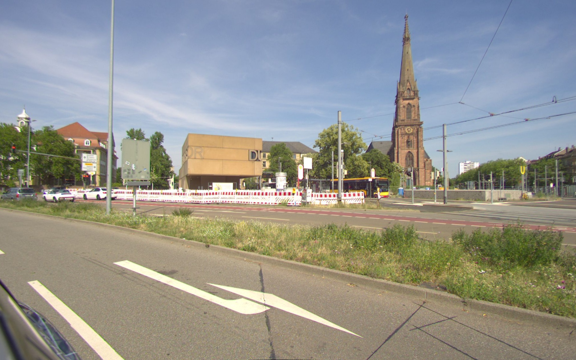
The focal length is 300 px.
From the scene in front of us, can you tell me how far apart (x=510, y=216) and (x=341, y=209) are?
9.12 metres

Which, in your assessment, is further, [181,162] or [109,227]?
[181,162]

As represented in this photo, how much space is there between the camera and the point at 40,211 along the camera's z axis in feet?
57.9

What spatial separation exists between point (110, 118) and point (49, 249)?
8.39m

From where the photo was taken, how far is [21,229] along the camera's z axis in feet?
34.3

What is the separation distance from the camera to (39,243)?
309 inches

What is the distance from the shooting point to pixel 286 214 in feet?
55.3

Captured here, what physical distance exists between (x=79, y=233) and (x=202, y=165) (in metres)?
26.4

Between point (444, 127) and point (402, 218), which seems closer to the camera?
point (402, 218)

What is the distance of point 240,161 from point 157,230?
28.9 m

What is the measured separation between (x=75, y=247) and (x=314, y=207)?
14.9m

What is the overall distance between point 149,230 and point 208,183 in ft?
102

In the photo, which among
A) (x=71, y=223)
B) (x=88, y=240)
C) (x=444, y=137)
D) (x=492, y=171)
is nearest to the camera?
(x=88, y=240)

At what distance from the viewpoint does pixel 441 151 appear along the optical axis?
27.1 metres

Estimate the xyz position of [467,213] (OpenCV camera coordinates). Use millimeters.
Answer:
(11549, 2079, 18768)

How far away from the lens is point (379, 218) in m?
14.3

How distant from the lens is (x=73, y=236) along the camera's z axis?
8866 mm

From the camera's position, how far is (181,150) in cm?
4594

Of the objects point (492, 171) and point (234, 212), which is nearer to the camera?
point (234, 212)

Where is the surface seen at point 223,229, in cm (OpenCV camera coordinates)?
(-190, 154, 951)

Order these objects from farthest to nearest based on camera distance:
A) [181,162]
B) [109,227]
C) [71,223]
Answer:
[181,162] → [71,223] → [109,227]

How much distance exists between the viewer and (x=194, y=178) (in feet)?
127

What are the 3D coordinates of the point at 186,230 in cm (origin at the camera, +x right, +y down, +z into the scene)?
(-305, 158, 944)
